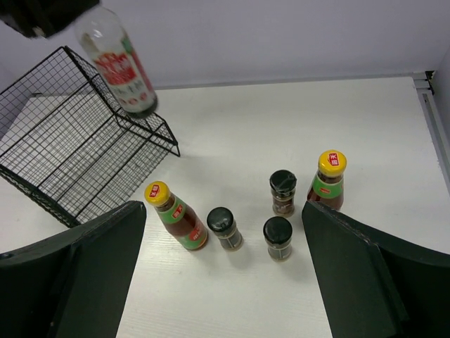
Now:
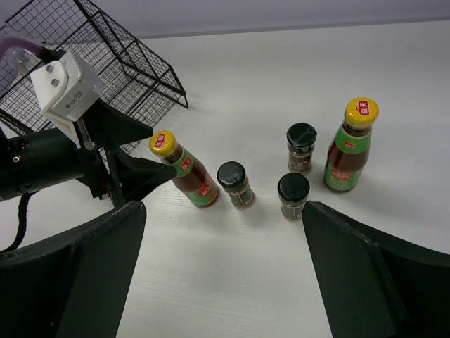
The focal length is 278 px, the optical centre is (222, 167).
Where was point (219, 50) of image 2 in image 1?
[207, 104]
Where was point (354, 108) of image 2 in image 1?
[325, 160]
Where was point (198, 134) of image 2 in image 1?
[189, 181]
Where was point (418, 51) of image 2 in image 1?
[380, 105]
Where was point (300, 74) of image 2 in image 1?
[280, 125]
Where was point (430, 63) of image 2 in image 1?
[391, 116]
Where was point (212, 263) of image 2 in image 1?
[204, 306]
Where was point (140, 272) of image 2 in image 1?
[132, 318]
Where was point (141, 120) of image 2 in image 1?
[135, 168]
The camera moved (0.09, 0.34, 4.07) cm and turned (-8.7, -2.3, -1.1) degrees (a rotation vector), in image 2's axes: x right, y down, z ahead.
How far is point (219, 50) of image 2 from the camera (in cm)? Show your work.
Same point in image 1: (207, 104)
Lens distortion: small
With the camera's turn undone = (207, 104) rotated by (8.7, 2.3, 1.1) degrees = (219, 58)
Shift in y = 58 − 50 = 8 px, too small to triangulate
Estimated depth ≈ 65.0 cm
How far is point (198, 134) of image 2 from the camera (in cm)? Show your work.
Same point in image 1: (189, 181)
Lens distortion: small
With the camera's turn undone = (189, 181) rotated by (8.7, 2.3, 1.1) degrees = (200, 138)
Shift in y = 138 − 134 = 4 px, too small to triangulate
Estimated depth ≈ 55.8 cm
